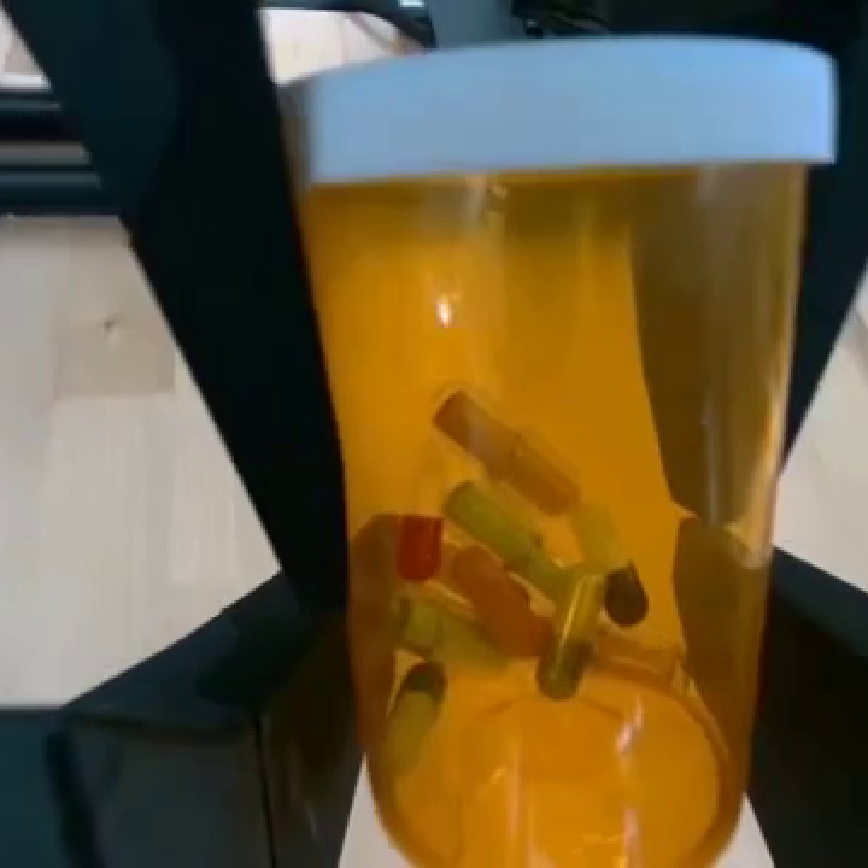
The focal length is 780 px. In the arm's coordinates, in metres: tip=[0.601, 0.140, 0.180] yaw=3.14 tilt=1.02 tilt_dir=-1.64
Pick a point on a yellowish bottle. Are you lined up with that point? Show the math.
Yellowish bottle: pixel (553, 184)
Going straight down, the gripper lands at: (537, 554)
Error right in the image ≈ -0.011 m, after correcting for the viewing angle (in raw pixels, the point is right of the landing spot)
Error up in the image ≈ -0.007 m, after correcting for the viewing angle (in raw pixels, the point is above the landing spot)
Image right, in the arm's axes = (cos(yaw), sin(yaw)) = (cos(3.14), sin(3.14)) = (-1.000, 0.002)
Image up, in the arm's axes = (-sin(yaw), cos(yaw)) = (-0.002, -1.000)
Move = error right × image right + error up × image up = -0.011 × (-1.000, 0.002) + (-0.007) × (-0.002, -1.000) = (0.011, 0.007) m
Goal = tip + move = (0.601, 0.140) + (0.011, 0.007) = (0.612, 0.147) m
Distance to move = √(0.011² + 0.007²) = 0.013 m
Lined up (within 0.02 m)? 0.013 < 0.02, so yes
